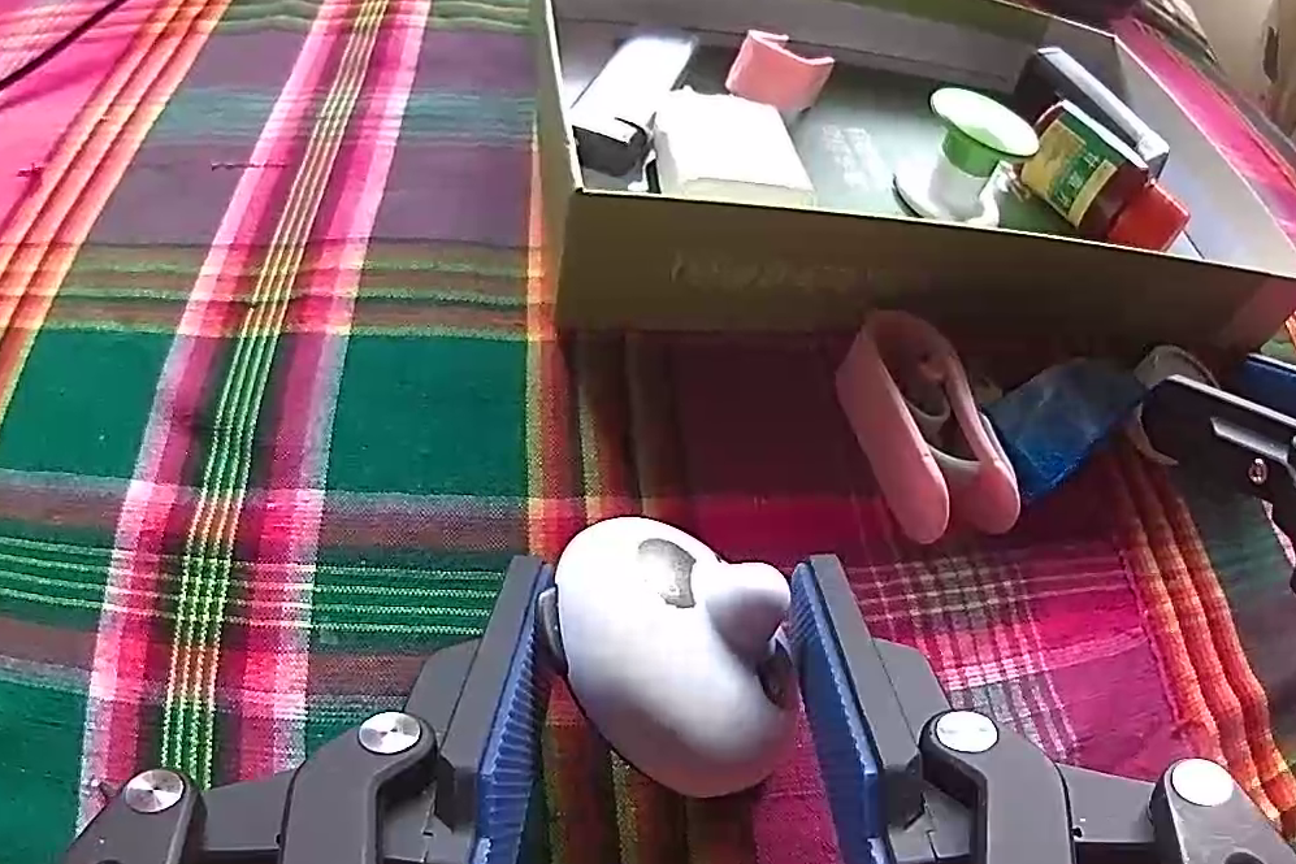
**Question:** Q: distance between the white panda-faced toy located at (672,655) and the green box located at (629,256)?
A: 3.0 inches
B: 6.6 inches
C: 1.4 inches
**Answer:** A

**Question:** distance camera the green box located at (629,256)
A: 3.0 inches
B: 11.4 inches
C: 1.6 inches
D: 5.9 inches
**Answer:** D

